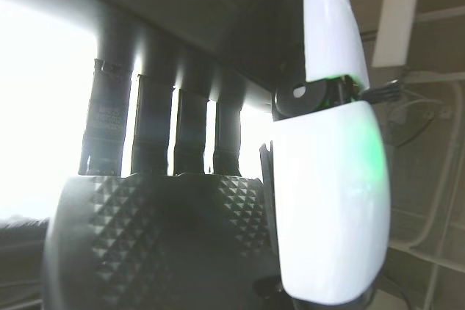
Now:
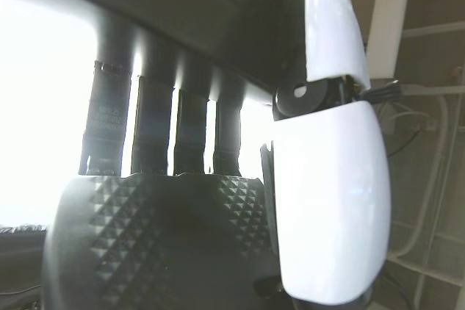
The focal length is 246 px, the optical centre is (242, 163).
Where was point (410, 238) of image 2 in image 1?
[423, 228]
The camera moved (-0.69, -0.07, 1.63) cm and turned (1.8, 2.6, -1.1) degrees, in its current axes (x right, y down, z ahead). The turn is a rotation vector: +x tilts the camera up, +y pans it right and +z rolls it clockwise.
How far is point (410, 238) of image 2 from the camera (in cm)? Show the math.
In image 1: (423, 228)
Lens distortion: too large to triangulate
Depth by eye ≈ 164.7 cm
